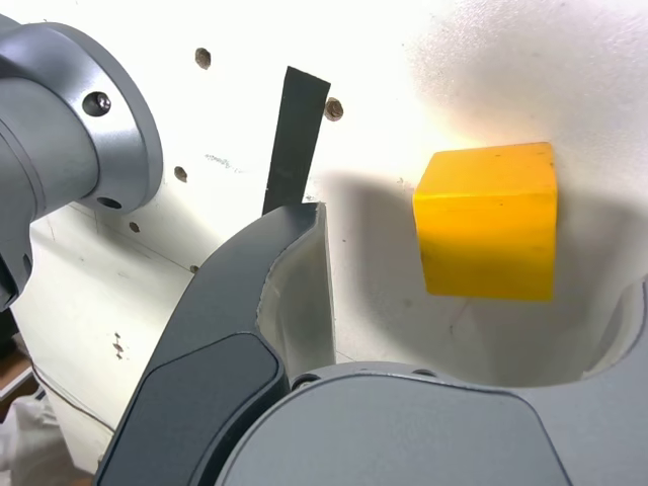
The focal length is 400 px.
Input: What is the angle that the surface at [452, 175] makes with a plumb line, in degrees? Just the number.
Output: 1
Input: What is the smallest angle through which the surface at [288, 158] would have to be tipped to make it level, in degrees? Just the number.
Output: 1
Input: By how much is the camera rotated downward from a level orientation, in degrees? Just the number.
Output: 49
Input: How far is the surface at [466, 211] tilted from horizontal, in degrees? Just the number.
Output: 2
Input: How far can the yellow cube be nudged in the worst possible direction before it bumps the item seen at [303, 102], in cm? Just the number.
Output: 4.9
